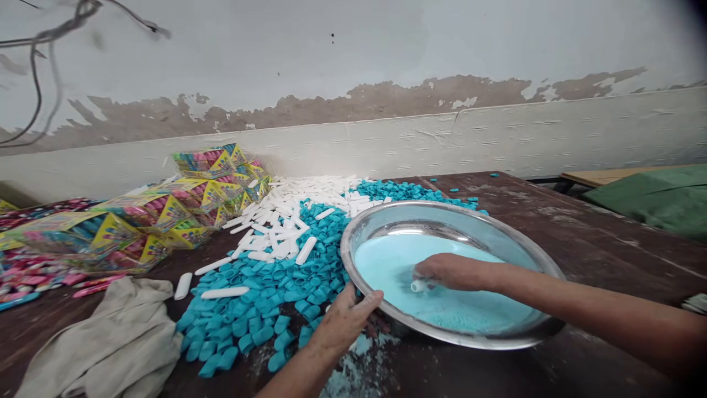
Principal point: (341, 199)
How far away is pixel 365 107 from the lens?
0.72m

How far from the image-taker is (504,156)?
907 mm

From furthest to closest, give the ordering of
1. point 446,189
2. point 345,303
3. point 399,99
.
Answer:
point 446,189 > point 399,99 > point 345,303

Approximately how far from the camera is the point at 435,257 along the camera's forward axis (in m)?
0.29

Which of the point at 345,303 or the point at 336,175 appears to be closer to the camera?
the point at 345,303

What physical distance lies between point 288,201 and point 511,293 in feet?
2.31

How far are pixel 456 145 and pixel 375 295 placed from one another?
0.96m

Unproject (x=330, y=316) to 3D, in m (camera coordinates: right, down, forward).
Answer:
(-0.015, 0.208, 0.231)

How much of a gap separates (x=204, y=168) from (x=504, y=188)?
47.02 inches

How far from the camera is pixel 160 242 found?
0.54 metres

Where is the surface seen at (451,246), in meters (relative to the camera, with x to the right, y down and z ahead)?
(0.266, 0.151, 0.418)

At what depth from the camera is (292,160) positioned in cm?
87.3

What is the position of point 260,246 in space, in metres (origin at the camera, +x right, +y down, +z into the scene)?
(-0.229, 0.174, 0.488)

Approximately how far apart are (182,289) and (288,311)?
0.28 meters

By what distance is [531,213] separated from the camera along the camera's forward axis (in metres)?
0.59

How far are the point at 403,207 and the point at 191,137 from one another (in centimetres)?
100.9

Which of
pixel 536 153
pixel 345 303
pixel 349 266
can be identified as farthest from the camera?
pixel 536 153

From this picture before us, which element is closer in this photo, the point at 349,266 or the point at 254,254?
the point at 349,266

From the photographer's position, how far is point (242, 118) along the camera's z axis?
2.425 ft

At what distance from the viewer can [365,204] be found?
0.68 m

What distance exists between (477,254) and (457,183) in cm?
59.2

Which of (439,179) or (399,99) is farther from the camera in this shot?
(439,179)

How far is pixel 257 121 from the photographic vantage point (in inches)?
29.59
